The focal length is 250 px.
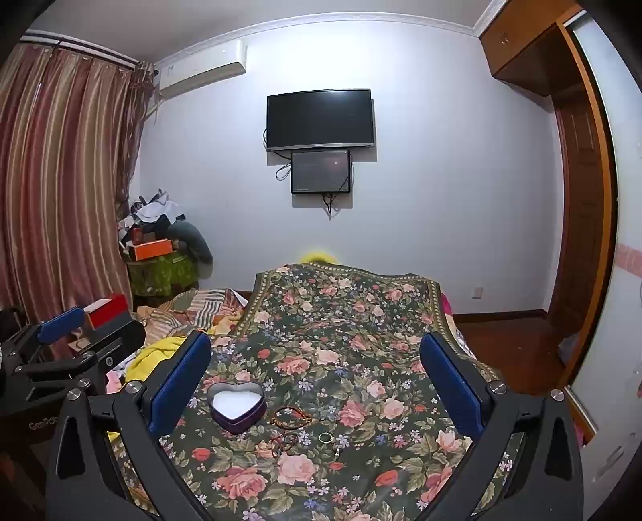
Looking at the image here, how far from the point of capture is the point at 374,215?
1614mm

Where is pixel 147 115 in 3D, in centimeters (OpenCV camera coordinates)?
(-159.4, -144.9, 166.5)

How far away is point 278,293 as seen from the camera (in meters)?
0.880

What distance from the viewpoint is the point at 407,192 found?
5.028 ft

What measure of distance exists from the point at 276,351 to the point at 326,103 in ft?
5.149

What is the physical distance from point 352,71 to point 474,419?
6.438 feet

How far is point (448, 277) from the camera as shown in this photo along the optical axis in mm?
1628

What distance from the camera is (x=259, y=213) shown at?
1737 mm

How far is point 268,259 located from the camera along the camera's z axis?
181.7 cm

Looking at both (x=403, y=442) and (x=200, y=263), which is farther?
(x=200, y=263)

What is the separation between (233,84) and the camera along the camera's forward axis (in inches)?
59.56

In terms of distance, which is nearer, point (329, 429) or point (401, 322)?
point (329, 429)

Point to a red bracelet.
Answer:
(291,415)

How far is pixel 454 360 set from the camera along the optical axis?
0.084 m

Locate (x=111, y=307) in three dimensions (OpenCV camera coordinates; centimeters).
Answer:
(-104.3, 22.0, 95.8)

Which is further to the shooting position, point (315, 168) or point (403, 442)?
point (315, 168)

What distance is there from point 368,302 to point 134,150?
2.307 m

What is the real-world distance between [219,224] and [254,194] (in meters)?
0.368
